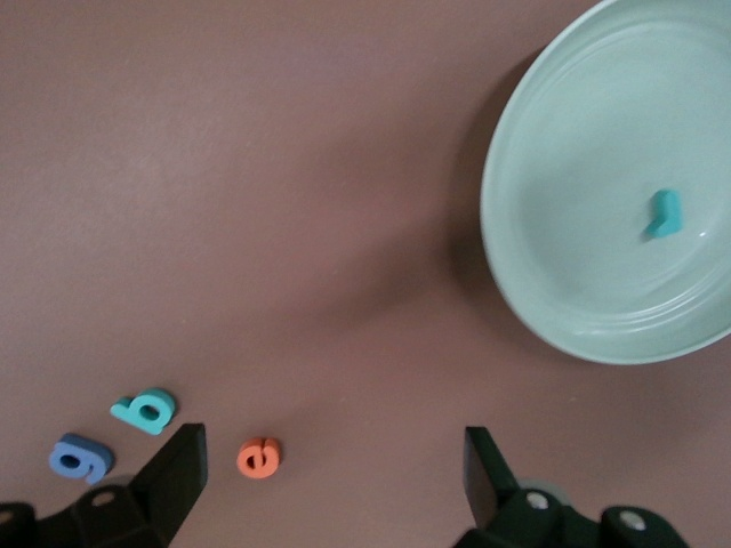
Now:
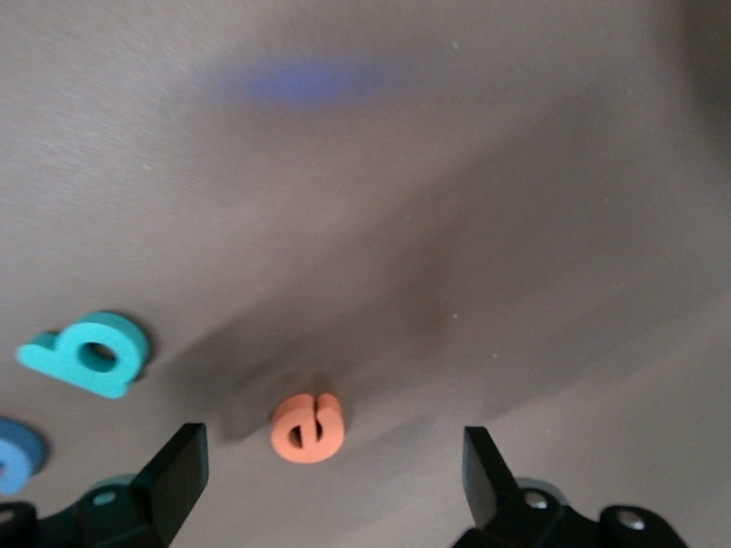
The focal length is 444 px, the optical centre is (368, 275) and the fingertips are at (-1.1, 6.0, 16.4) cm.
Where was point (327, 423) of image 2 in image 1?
[268, 455]
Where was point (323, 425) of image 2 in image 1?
[267, 456]
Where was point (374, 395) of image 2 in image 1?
[297, 441]
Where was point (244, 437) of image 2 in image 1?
[222, 462]
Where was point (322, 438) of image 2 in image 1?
[266, 464]
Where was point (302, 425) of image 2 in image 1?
[254, 455]
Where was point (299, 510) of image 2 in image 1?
[251, 508]
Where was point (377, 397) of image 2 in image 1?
[299, 442]
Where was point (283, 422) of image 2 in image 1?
[244, 453]
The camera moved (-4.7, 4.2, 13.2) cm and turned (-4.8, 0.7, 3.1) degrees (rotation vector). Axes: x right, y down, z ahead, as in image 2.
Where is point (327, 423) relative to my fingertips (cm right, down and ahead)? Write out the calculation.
Same point in image 1: (268, 455)
Lens distortion: small
With the camera's turn undone = (268, 455) rotated by (4.8, -0.7, -3.1) degrees = (274, 419)
Parallax in x = 274 - 327 = -53 px
Pixels from centre = 274 - 368 = -94 px
Depth = (focal length * move right - pixels from centre * move ahead) / parallax = (444 * (-4.7) - (-94) * 13.2) / (-53) = (-2086.8 - (-1240.8)) / (-53) = -846 / (-53) = 16.0 cm
Right of the camera = (x - centre x) * depth / focal length = (327 - 368) * 16.0 / 444 = -1.5 cm
Down from the camera = (y - centre y) * depth / focal length = (423 - 275) * 16.0 / 444 = 5.3 cm
From the fingertips = (right, down, depth) - fingertips = (-1.5, 5.3, 16.0) - (-1.1, 6.0, 16.4) = (-0.4, -0.7, -0.4) cm
If I closed now, would that point be between the fingertips? yes
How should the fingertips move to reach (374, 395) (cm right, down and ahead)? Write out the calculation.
Same point in image 1: (297, 441)
Lens distortion: small
With the camera's turn undone = (297, 441) rotated by (4.8, -0.7, -3.1) degrees = (301, 404)
Parallax in x = 301 - 374 = -73 px
Pixels from centre = 301 - 368 = -67 px
Depth = (focal length * move right - pixels from centre * move ahead) / parallax = (444 * (-4.7) - (-67) * 13.2) / (-73) = (-2086.8 - (-884.4)) / (-73) = -1202.4 / (-73) = 16.5 cm
Right of the camera = (x - centre x) * depth / focal length = (374 - 368) * 16.5 / 444 = 0.2 cm
Down from the camera = (y - centre y) * depth / focal length = (395 - 275) * 16.5 / 444 = 4.5 cm
From the fingertips = (right, down, depth) - fingertips = (0.2, 4.5, 16.5) - (-1.1, 6.0, 16.4) = (1.3, -1.5, 0.1) cm
If I closed now, would that point be between the fingertips? maybe
